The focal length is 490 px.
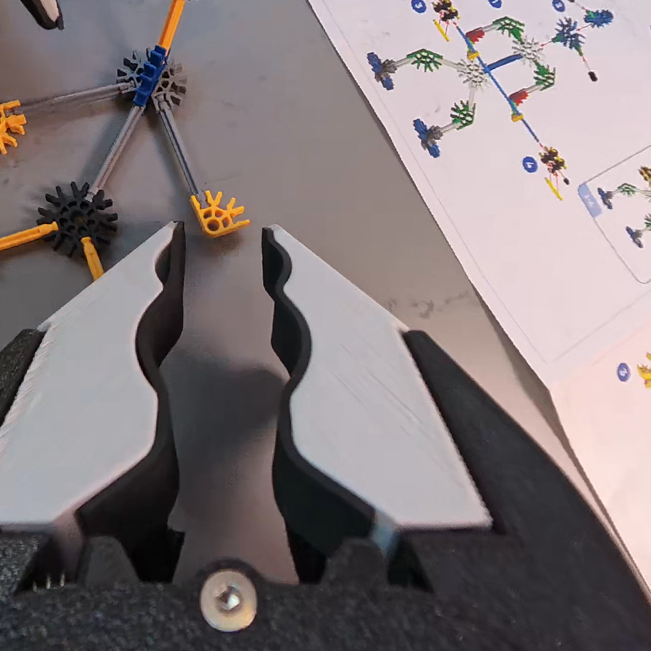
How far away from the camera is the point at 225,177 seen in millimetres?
159

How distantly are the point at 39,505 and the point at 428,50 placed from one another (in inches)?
8.19

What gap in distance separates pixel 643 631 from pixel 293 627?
0.126 feet

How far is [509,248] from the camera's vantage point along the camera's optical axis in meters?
0.201

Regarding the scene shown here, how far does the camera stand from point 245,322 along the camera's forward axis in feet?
0.509

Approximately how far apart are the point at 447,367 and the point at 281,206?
3.65 inches

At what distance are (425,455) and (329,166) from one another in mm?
124

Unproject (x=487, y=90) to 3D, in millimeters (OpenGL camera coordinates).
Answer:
(62, 96, -208)

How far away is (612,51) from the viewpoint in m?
0.238

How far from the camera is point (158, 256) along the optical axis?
11.2 centimetres

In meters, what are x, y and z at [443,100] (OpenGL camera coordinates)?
(0.043, 0.089, -0.199)

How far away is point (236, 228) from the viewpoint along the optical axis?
152 millimetres

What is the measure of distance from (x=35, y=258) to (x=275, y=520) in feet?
0.345

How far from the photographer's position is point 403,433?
0.267 ft

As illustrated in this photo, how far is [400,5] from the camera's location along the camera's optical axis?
19.8cm

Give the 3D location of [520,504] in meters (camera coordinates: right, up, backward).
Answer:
(0.024, -0.023, -0.074)

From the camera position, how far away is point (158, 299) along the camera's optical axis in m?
0.099
